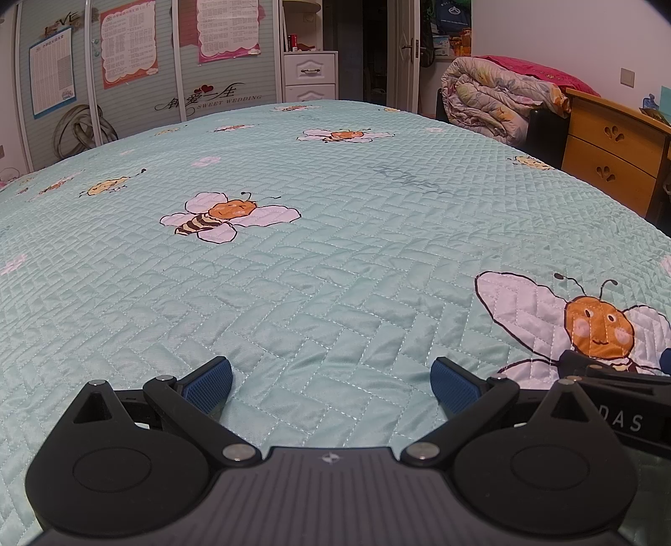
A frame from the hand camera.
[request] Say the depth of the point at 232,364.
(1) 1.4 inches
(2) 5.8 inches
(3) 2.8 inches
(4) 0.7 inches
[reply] 2
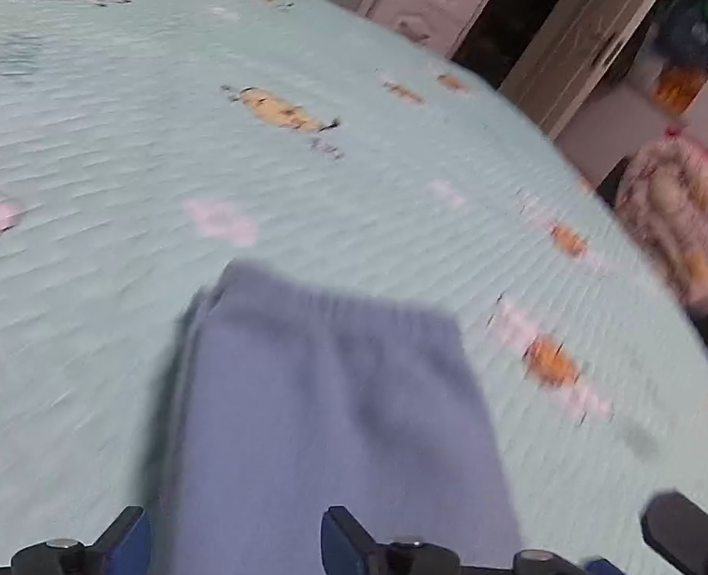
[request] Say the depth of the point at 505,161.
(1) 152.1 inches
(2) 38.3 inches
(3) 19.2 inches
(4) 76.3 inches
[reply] 2
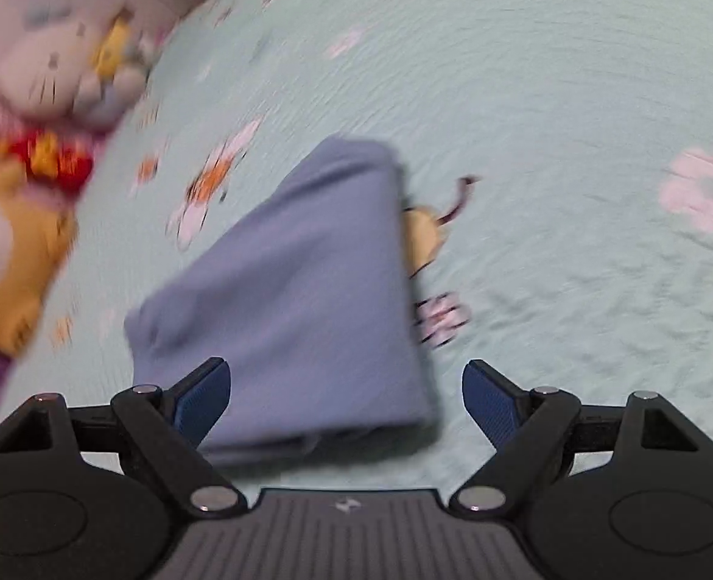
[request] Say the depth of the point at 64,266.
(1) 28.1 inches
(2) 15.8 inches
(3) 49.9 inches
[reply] 1
